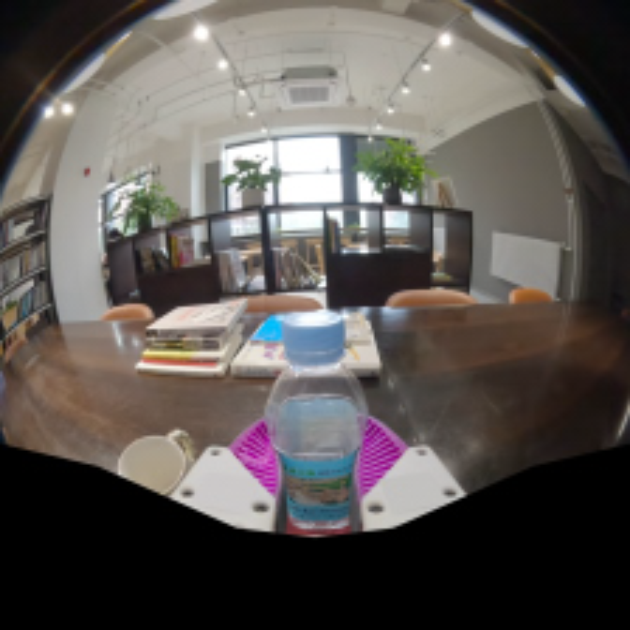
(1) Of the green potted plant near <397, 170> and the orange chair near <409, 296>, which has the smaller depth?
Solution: The orange chair
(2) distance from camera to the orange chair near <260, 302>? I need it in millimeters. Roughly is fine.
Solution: 861 millimetres
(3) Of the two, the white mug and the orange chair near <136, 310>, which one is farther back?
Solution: The orange chair
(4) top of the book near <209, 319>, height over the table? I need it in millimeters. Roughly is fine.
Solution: 82 millimetres
